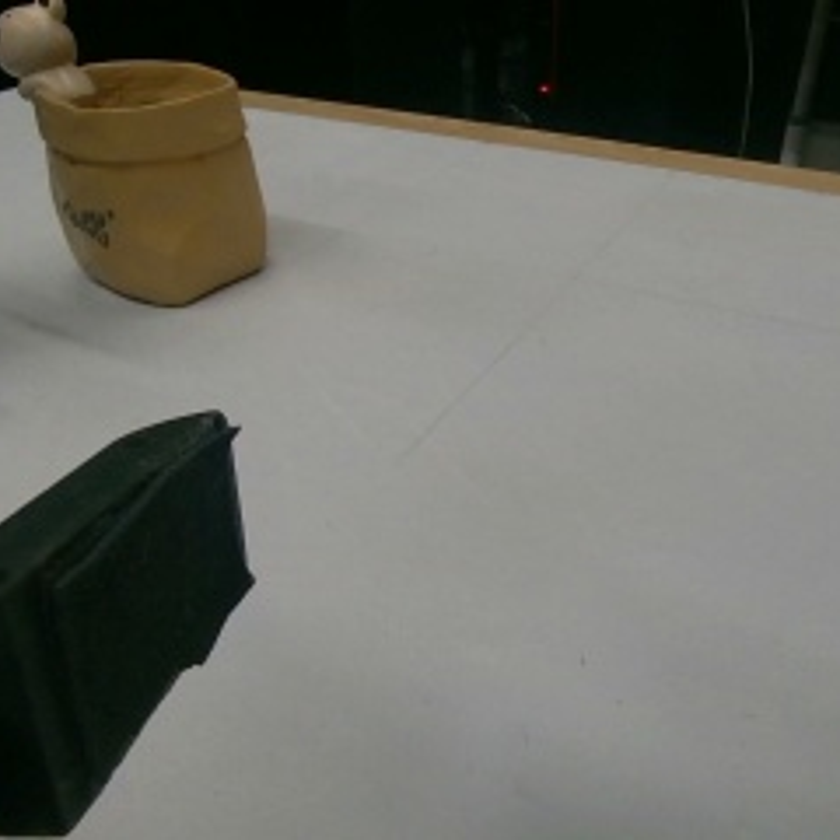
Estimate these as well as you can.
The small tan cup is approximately 7 cm in width.
